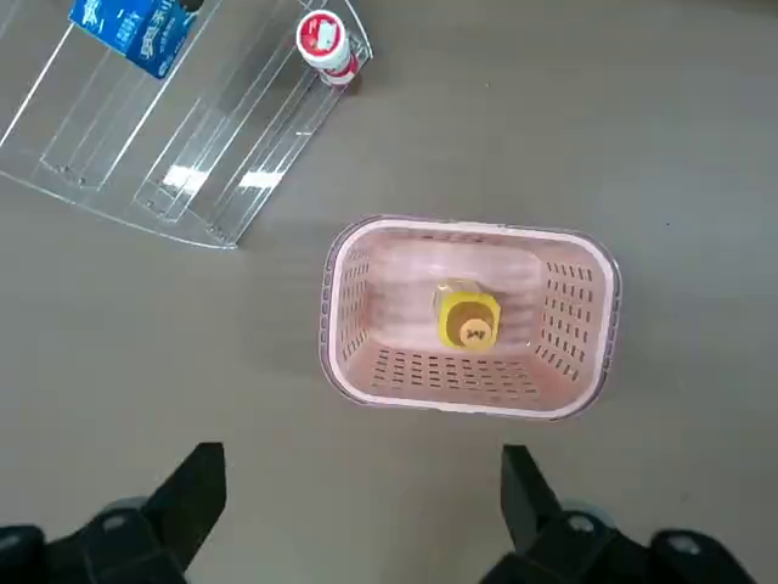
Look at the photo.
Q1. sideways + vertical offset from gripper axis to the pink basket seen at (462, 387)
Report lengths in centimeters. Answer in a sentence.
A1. The alignment correction needed for the pink basket seen at (462, 387) in the end effector's frame is 8.5 cm to the right and 10.3 cm down.

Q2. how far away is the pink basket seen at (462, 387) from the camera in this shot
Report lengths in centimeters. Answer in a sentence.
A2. The pink basket is at a depth of 55.2 cm.

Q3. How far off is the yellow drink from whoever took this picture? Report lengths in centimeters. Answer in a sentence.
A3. The z-distance from the camera to the yellow drink is 43.3 cm.

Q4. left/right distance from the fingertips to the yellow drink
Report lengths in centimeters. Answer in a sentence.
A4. The off-center distance of the yellow drink from the gripper centerline is 7.5 cm to the right.

